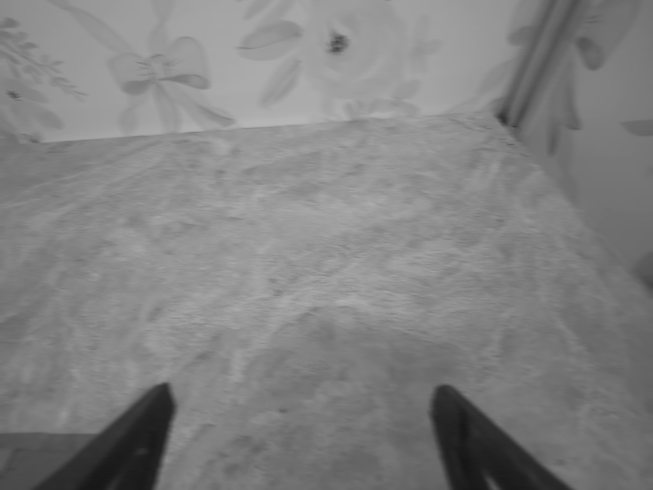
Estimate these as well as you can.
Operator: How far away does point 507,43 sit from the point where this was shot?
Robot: 36.4 cm
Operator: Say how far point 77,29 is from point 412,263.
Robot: 49.9 cm
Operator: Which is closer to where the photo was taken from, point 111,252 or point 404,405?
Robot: Point 404,405
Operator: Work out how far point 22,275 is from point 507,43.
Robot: 60.1 cm
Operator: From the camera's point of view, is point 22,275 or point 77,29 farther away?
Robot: Point 77,29
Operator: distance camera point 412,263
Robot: 25.5 cm
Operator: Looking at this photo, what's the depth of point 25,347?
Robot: 20.4 cm
